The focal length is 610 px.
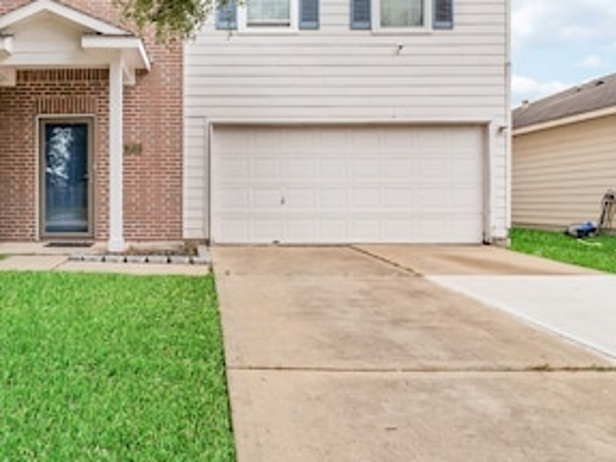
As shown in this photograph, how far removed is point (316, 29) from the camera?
34.9ft

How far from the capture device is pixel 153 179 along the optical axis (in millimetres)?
9895

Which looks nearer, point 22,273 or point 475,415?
point 475,415

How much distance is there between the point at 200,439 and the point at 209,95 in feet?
27.5

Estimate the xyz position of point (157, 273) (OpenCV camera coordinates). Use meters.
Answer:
(-1.78, 0.50, 6.99)

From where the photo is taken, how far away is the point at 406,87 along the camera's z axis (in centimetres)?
1098

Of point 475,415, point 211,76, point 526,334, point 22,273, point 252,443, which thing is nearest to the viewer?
point 252,443

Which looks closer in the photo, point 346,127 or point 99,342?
point 99,342

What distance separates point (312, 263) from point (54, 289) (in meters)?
3.71

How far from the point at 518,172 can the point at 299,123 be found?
960 cm

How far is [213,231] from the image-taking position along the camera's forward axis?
1042cm

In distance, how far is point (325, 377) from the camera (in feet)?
11.9

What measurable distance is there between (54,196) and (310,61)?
4.93m

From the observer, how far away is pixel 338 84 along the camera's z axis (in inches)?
423

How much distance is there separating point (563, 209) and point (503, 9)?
6638 mm

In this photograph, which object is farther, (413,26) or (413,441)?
(413,26)

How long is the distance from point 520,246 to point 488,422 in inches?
352

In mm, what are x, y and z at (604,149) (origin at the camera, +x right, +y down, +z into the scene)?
(6160, -1814, 14740)

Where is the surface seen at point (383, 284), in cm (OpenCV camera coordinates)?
(72, 55, 679)

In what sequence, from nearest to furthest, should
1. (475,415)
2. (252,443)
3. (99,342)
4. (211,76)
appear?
(252,443), (475,415), (99,342), (211,76)

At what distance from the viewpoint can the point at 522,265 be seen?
28.8 feet

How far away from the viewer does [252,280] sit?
6880mm

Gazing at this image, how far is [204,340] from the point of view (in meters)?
4.18
